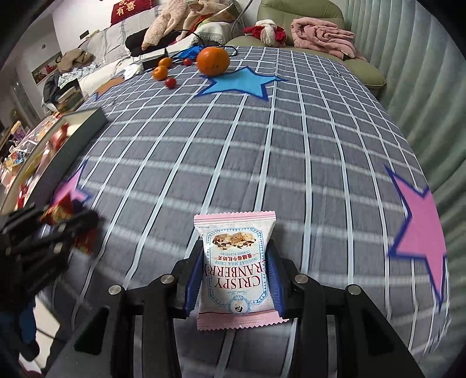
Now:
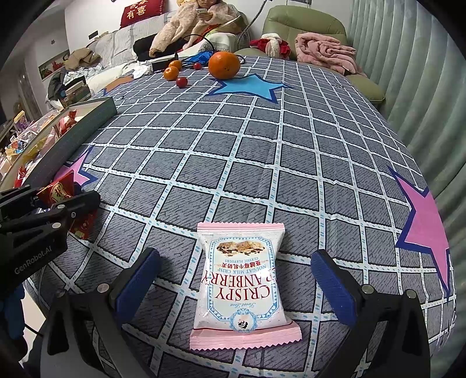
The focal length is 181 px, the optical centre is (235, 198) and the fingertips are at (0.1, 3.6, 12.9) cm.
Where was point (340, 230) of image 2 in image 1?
[326, 240]
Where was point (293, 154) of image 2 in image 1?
[281, 163]
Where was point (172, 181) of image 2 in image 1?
[162, 197]
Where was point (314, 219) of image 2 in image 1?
[298, 231]
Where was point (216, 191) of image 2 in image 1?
[203, 207]
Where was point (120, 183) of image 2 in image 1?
[115, 200]
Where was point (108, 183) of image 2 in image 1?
[104, 200]
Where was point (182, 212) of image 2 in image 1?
[171, 228]
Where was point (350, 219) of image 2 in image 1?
[338, 228]
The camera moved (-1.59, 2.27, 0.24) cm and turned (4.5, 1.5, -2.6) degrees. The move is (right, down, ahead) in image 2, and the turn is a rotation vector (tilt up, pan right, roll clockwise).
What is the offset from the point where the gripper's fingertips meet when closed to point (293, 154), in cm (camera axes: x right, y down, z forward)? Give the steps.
In image 1: (281, 163)
Lens distortion: small
Corrected for the turn = (281, 163) rotated by (-4.5, -1.5, 2.6) degrees = (277, 180)
Disparity in y = 180 − 154 = 26 px
Pixels from centre = 180 − 198 = -18 px
Depth = (focal length × move down − pixels from centre × move ahead) ÷ disparity = (181 × 2.27 − (-18) × 0.24) ÷ 26 = (410.87 − (-4.32)) ÷ 26 = 415.19 ÷ 26 = 16.0 cm
Right of the camera ≈ 5.4 cm
Down from the camera ≈ -4.1 cm
Offset = (right, down, depth) − fingertips = (5.4, -4.1, 16.0) − (0.1, 3.6, 12.9) = (5.3, -7.7, 3.1) cm
Between the fingers? no
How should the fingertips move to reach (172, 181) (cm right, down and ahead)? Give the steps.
In image 1: (162, 197)
Lens distortion: small
Corrected for the turn = (162, 197) rotated by (-4.5, -1.5, 2.6) degrees = (156, 208)
Disparity in y = 208 − 181 = 27 px
Pixels from centre = 208 − 198 = 10 px
Depth = (focal length × move down − pixels from centre × move ahead) ÷ disparity = (181 × 2.27 − 10 × 0.24) ÷ 27 = (410.87 − 2.4) ÷ 27 = 408.47 ÷ 27 = 15.1 cm
Right of the camera ≈ -5.5 cm
Down from the camera ≈ -1.5 cm
Offset = (right, down, depth) − fingertips = (-5.5, -1.5, 15.1) − (0.1, 3.6, 12.9) = (-5.6, -5.1, 2.2) cm
Between the fingers? no
